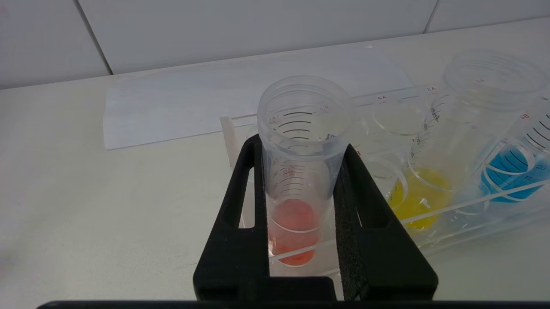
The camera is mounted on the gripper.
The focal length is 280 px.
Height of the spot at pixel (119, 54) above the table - 2 cm
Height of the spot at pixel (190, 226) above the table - 0 cm
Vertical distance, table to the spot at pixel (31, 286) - 0 cm
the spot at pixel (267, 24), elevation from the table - 3 cm
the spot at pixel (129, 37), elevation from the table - 4 cm
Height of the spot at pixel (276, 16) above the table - 4 cm
